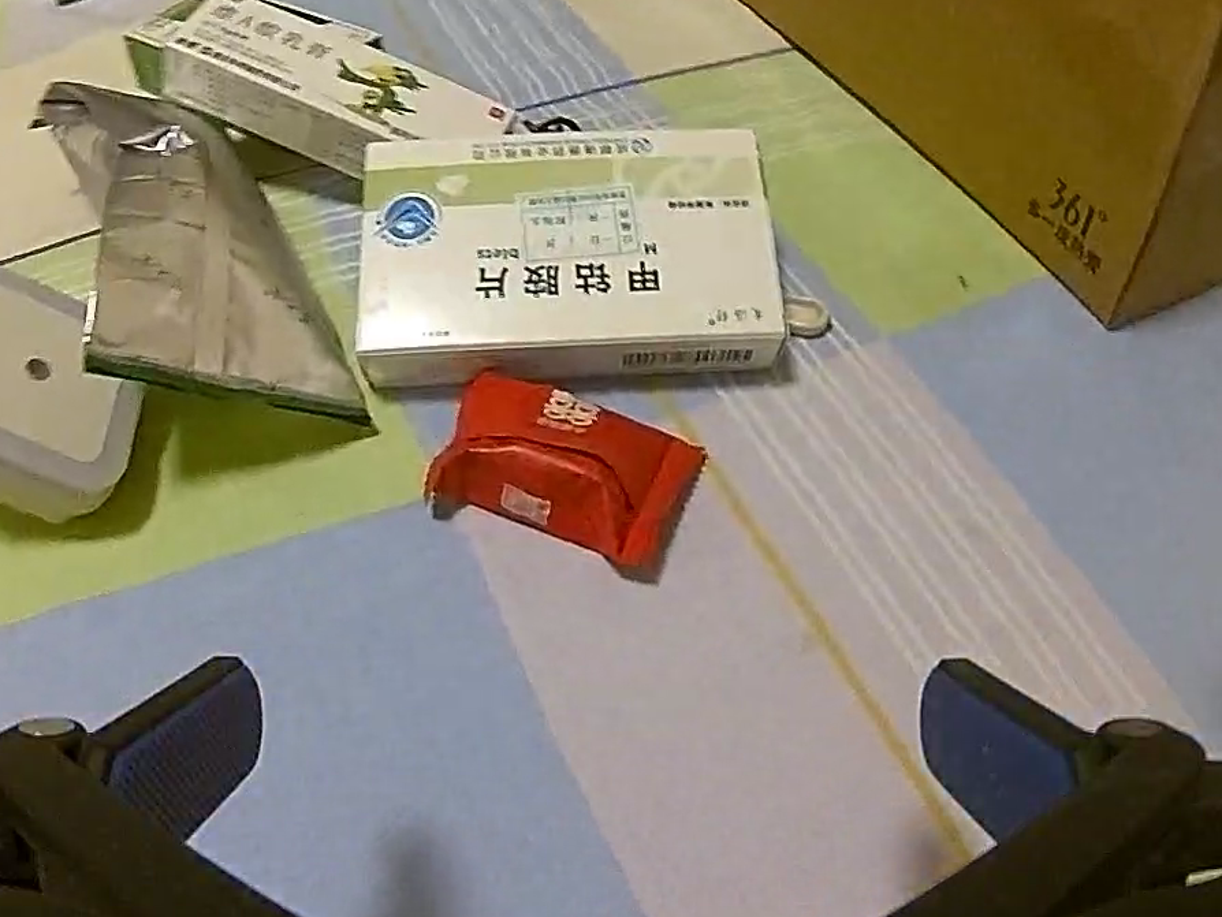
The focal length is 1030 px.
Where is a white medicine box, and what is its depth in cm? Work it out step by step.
Pixel: (565, 254)
Edge pixels: (359, 265), (777, 247)
Span in pixels = sqrt((777 - 359)**2 + (265 - 247)**2) = 418 px
Physical span ~ 11.8 cm
Depth = focal length * physical span / span in pixels = 1030 * 11.8 / 418 = 29.1 cm
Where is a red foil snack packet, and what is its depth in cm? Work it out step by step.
Pixel: (565, 468)
Edge pixels: (452, 434), (680, 511)
Span in pixels = sqrt((680 - 452)**2 + (511 - 434)**2) = 241 px
Physical span ~ 6.1 cm
Depth = focal length * physical span / span in pixels = 1030 * 6.1 / 241 = 26.1 cm
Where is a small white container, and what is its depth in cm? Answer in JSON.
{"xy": [26, 391], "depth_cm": 24.0}
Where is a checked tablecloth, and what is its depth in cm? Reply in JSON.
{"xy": [368, 686], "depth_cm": 23.2}
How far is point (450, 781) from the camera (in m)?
0.217
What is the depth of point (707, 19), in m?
0.442
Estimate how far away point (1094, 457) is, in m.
0.277
